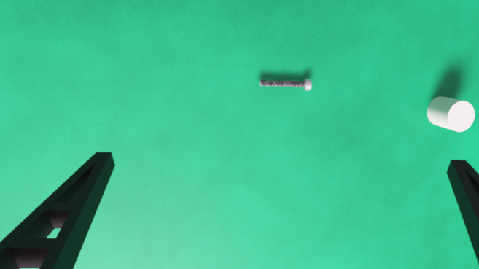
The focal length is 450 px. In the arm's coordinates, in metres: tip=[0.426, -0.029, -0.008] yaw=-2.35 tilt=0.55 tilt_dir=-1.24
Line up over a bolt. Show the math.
Bolt: pixel (290, 84)
Spot straight below the gripper: (239, 119)
Gap right in the picture ≈ 0.022 m
Gap up in the picture ≈ 0.016 m
Picture right, in the arm's axes = (cos(yaw), sin(yaw)) = (cos(-2.35), sin(-2.35)) = (-0.703, -0.711)
Picture up, in the arm's axes = (-sin(yaw), cos(yaw)) = (0.711, -0.703)
Move = gap right × picture right + gap up × picture up = 0.022 × (-0.703, -0.711) + 0.016 × (0.711, -0.703) = (-0.004, -0.027) m
Target = tip + move = (0.426, -0.029) + (-0.004, -0.027) = (0.422, -0.056) m
Distance to move = √((-0.004)² + (-0.027)²) = 0.027 m
Lined up before moving (within 0.02 m)? 0.027 ≥ 0.02, so no
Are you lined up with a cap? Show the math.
Cap: pixel (450, 114)
Spot straight below the gripper: (239, 119)
Gap right in the picture ≈ 0.098 m
Gap up in the picture ≈ 0.003 m
Picture right, in the arm's axes = (cos(yaw), sin(yaw)) = (cos(-2.35), sin(-2.35)) = (-0.703, -0.711)
Picture up, in the arm's axes = (-sin(yaw), cos(yaw)) = (0.711, -0.703)
Move = gap right × picture right + gap up × picture up = 0.098 × (-0.703, -0.711) + 0.003 × (0.711, -0.703) = (-0.067, -0.072) m
Target = tip + move = (0.426, -0.029) + (-0.067, -0.072) = (0.359, -0.101) m
Distance to move = √((-0.067)² + (-0.072)²) = 0.098 m
Lined up (within 0.02 m)? 0.098 ≥ 0.02, so no
